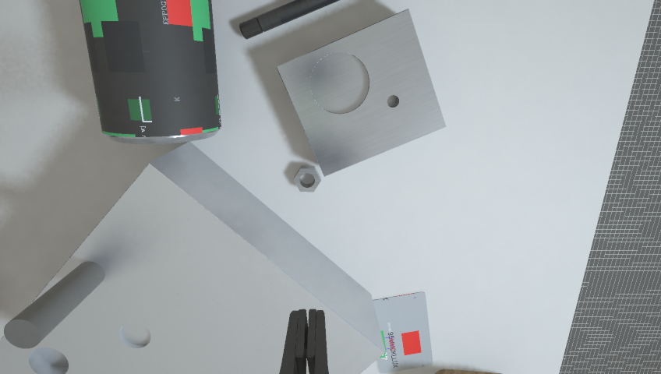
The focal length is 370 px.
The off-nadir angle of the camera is 17°.
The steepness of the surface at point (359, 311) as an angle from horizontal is 90°.
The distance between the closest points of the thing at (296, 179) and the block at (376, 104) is 0.6 centimeters.
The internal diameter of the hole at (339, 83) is 4.1 centimeters.
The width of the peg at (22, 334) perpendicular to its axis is 1.8 centimeters.
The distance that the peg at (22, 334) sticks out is 5.9 centimeters.
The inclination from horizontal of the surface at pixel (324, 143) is 0°.
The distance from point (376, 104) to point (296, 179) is 8.7 centimeters.
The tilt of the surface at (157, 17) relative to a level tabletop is 26°.
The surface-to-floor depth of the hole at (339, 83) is 0.4 centimeters.
